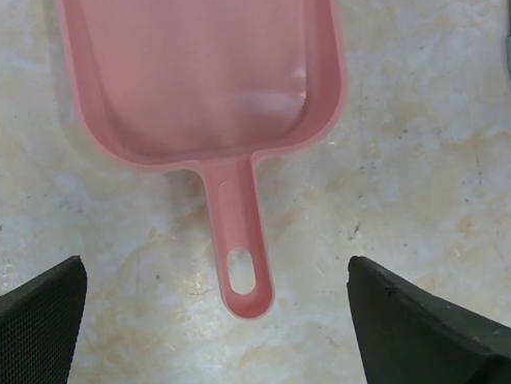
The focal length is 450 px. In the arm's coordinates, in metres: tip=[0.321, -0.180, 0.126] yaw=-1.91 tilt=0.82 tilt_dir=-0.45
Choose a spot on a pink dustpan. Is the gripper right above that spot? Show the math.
Pink dustpan: pixel (208, 74)
Spot straight below the gripper: (194, 233)
Offset right in the image: about 0.008 m
Offset up in the image: about 0.090 m
Image right, in the arm's axes = (cos(yaw), sin(yaw)) = (cos(-1.91), sin(-1.91)) = (-0.333, -0.943)
Image up, in the arm's axes = (-sin(yaw), cos(yaw)) = (0.943, -0.333)
Move = offset right * image right + offset up * image up = 0.008 * (-0.333, -0.943) + 0.090 * (0.943, -0.333) = (0.082, -0.038) m
Goal = tip + move = (0.321, -0.180) + (0.082, -0.038) = (0.403, -0.218) m
Distance to move = sqrt(0.082^2 + (-0.038)^2) = 0.090 m
Lined up (within 0.02 m)? 0.090 >= 0.02, so no
